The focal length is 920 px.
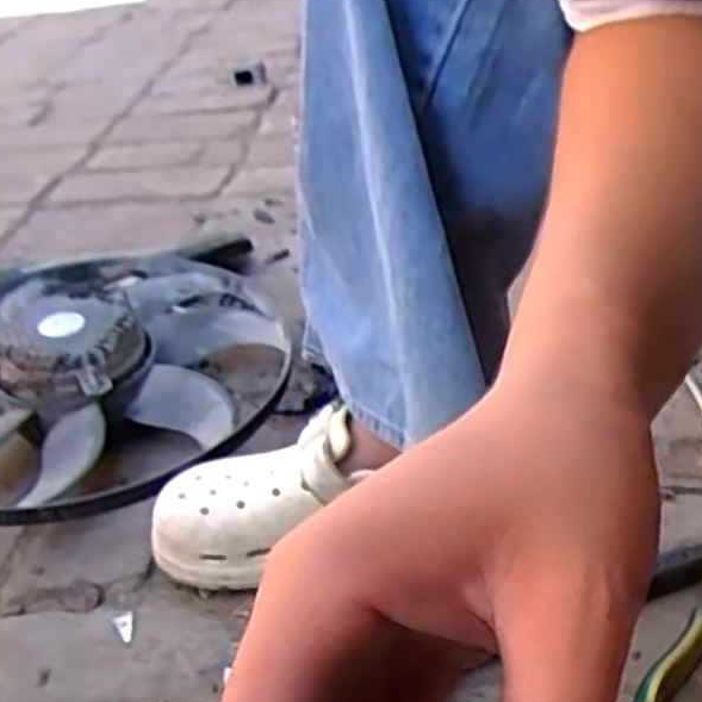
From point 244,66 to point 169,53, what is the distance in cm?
28.9

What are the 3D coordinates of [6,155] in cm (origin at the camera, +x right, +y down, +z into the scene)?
(-51.5, -28.6, 155.1)

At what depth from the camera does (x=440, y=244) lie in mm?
469

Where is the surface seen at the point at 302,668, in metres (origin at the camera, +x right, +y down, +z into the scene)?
(-0.009, 0.055, 0.155)

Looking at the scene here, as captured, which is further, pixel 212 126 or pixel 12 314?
pixel 212 126

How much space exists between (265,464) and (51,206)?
80.6 cm

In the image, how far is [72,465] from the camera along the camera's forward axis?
28.46 inches

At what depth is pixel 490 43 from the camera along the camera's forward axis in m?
0.458

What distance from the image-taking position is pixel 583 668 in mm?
152

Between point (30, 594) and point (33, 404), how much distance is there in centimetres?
17.9

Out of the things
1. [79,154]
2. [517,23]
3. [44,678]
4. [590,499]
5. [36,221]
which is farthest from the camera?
[79,154]

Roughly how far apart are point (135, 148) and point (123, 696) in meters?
1.092

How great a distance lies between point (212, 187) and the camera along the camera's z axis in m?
1.320

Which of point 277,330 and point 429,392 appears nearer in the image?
point 429,392

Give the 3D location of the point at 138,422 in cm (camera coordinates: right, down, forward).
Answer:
(-17.1, 6.2, 78.4)

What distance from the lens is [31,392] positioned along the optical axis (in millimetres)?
770

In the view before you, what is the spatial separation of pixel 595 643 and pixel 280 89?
1.570m

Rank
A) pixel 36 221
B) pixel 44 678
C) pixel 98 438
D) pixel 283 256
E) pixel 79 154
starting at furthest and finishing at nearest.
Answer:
pixel 79 154 → pixel 36 221 → pixel 283 256 → pixel 98 438 → pixel 44 678

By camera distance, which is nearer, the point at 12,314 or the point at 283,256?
the point at 12,314

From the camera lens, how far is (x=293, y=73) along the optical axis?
5.532 ft

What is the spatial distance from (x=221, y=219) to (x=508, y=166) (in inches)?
30.46

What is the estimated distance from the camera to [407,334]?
48.7 centimetres

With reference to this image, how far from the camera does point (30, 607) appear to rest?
0.638 meters
